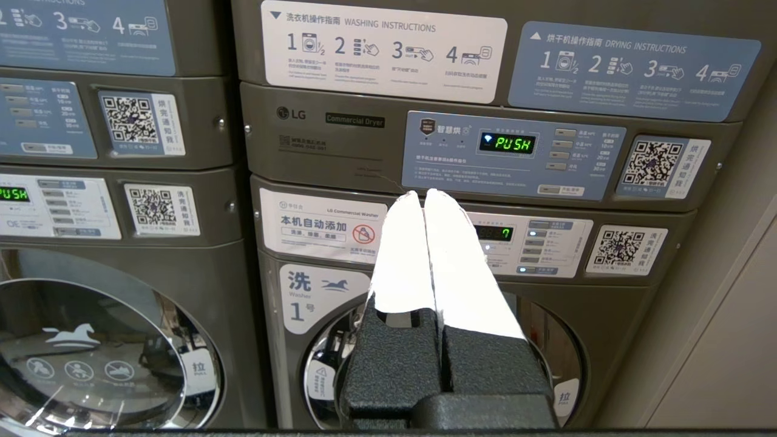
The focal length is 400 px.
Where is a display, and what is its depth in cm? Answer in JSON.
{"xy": [495, 141], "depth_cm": 50.0}
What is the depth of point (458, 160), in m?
0.51
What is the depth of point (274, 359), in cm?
74.2
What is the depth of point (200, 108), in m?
0.53
